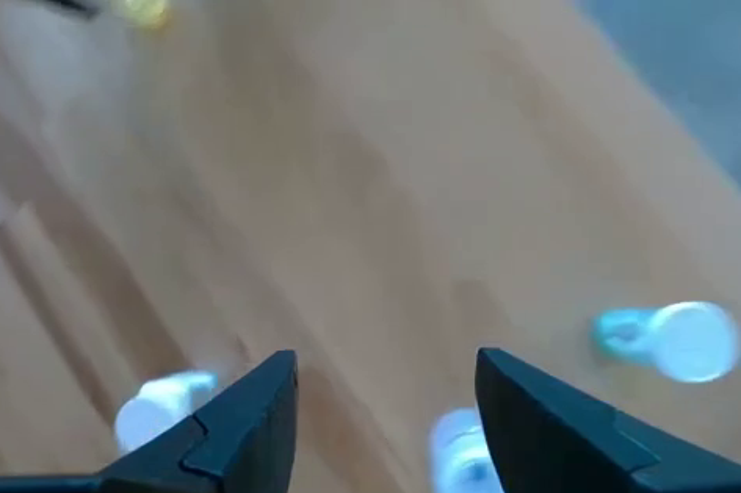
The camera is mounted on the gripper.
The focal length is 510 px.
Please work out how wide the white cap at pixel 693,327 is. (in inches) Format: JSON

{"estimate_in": 1.1}

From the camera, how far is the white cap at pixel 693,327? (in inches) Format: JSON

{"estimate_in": 6.6}

